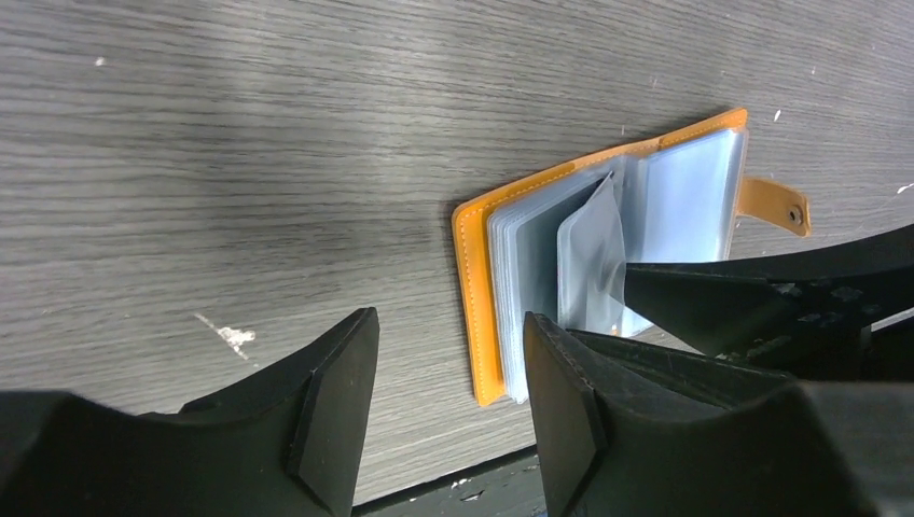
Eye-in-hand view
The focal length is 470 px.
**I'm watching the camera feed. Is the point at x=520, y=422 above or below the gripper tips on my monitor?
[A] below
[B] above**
[A] below

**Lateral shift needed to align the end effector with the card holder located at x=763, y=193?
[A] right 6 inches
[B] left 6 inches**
[A] right 6 inches

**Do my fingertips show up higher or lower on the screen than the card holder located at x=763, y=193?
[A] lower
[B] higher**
[A] lower

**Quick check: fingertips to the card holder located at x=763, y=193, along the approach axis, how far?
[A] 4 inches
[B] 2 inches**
[A] 4 inches

